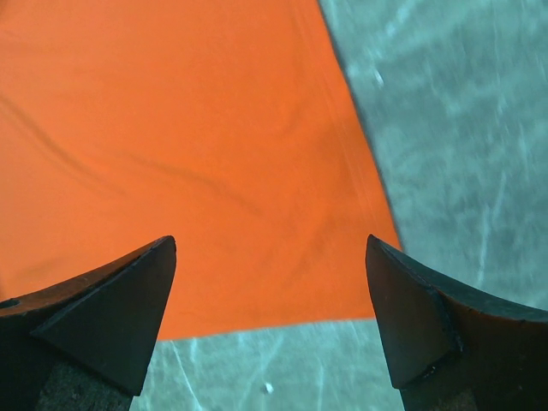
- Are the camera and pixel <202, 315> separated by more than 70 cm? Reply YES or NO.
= NO
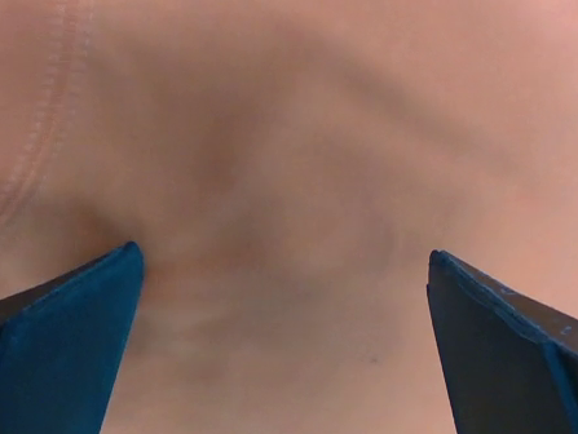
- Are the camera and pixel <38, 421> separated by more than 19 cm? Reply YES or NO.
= NO
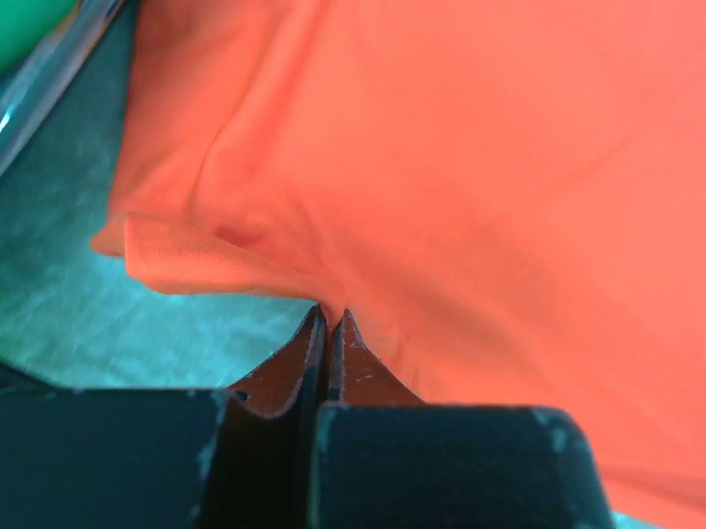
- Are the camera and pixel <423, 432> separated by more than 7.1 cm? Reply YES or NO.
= NO
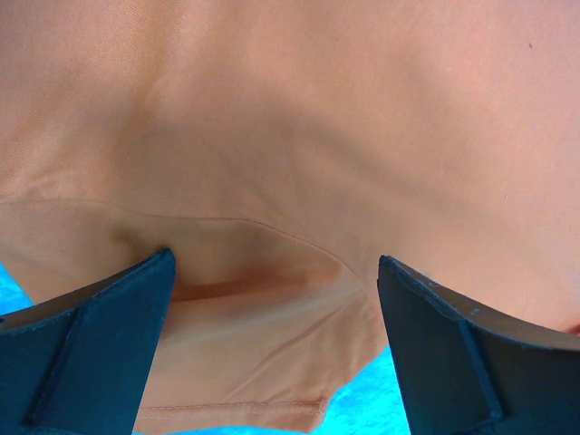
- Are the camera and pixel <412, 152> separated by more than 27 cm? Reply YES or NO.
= NO
